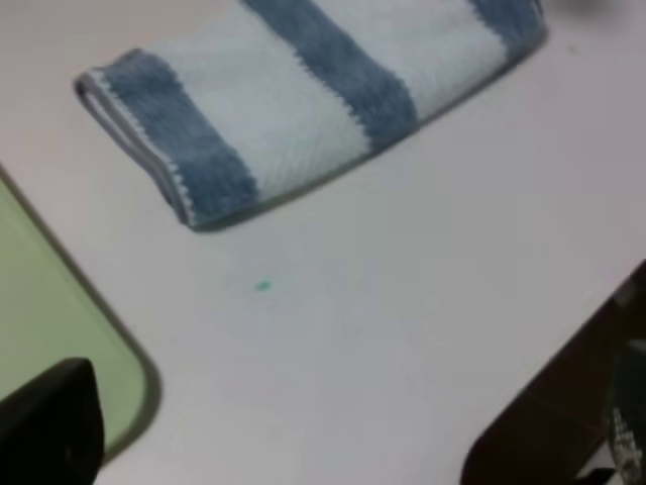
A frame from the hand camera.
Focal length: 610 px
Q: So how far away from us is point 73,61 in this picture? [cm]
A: 52.2 centimetres
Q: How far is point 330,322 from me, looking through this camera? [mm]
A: 400 millimetres
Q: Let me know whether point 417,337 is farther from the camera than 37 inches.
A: no
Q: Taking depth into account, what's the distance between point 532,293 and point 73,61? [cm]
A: 41.3 centimetres
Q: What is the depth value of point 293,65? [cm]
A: 47.6 centimetres
